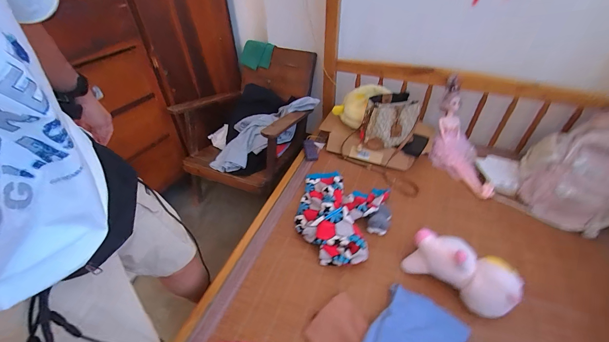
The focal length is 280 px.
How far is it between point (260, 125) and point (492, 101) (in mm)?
1049

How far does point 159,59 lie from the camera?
1224mm

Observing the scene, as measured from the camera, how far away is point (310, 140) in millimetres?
1365

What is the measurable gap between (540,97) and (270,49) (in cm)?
126.3

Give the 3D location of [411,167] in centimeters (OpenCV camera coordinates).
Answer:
(45.4, -1.4, 118.1)

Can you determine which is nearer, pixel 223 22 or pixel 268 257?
pixel 268 257

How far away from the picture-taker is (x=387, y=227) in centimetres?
94.3

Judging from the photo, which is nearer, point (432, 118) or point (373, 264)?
point (373, 264)

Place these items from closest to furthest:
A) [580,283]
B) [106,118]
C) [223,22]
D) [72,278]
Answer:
[72,278], [106,118], [580,283], [223,22]

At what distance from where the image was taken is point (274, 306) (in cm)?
78.8

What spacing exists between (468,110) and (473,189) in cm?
36.9

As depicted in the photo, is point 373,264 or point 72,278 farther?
point 373,264

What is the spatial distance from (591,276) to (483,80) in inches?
30.04

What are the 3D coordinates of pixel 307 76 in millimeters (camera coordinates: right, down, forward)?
(13, -493, 1446)

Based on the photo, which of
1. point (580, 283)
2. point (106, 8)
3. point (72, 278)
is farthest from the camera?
point (106, 8)

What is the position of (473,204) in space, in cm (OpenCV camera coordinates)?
(63.1, 12.5, 103.6)

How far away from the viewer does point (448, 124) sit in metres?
1.257

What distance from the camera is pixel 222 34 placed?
154.4cm

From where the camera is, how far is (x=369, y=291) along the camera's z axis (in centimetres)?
80.5

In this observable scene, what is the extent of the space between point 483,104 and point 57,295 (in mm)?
1414

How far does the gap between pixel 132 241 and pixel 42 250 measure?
28.2 cm

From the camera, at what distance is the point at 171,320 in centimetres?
115.4

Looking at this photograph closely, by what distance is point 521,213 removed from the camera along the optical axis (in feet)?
3.330
